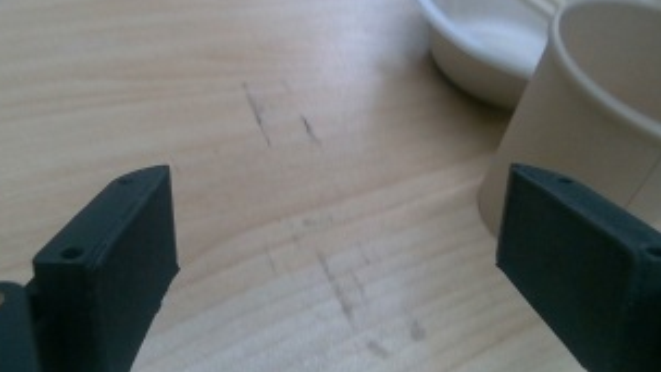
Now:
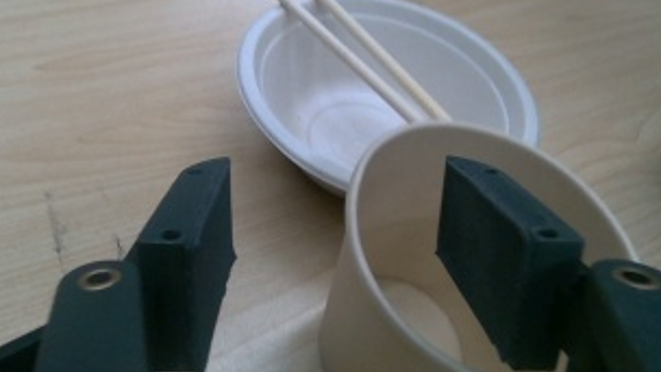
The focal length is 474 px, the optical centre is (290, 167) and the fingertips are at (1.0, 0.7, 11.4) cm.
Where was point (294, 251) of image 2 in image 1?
[448, 139]
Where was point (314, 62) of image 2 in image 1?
out of view
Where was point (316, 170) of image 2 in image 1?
[487, 56]
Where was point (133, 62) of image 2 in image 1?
out of view
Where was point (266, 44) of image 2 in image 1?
out of view
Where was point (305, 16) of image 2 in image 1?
out of view
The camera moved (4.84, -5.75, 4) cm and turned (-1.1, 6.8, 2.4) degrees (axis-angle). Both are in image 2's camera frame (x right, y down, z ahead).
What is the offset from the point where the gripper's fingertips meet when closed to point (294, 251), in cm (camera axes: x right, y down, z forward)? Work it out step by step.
Same point in image 1: (448, 139)
Lens distortion: small
Without the rotation = (448, 139) rotated by (1.1, -6.8, -2.4) degrees = (386, 126)
Parallax in y = 126 - 251 = -125 px
Pixels from centre = 126 - 167 = -41 px
Depth = (focal length × move down - pixels from centre × move ahead) / parallax = (474 × (-5.75) - (-41) × 4) / (-125) = (-2725.5 - (-164)) / (-125) = -2561.5 / (-125) = 20.5 cm
Right of the camera = (x - centre x) × depth / focal length = (294 - 290) × 20.5 / 474 = 0.2 cm
Down from the camera = (y - centre y) × depth / focal length = (251 - 167) × 20.5 / 474 = 3.6 cm
From the fingertips = (right, down, depth) - fingertips = (0.2, 3.6, 20.5) - (1.0, 0.7, 11.4) = (-0.8, 2.9, 9.1) cm
Between the fingers? no
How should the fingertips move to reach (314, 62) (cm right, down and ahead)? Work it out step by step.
Same point in image 1: out of view, so can't triangulate
Depth by eye ≈ 25.1 cm
Right of the camera = (x - centre x) × depth / focal length = (314 - 290) × 25.1 / 474 = 1.3 cm
Down from the camera = (y - centre y) × depth / focal length = (62 - 167) × 25.1 / 474 = -5.6 cm
From the fingertips = (right, down, depth) - fingertips = (1.3, -5.6, 25.1) - (1.0, 0.7, 11.4) = (0.3, -6.3, 13.7) cm
Between the fingers? no
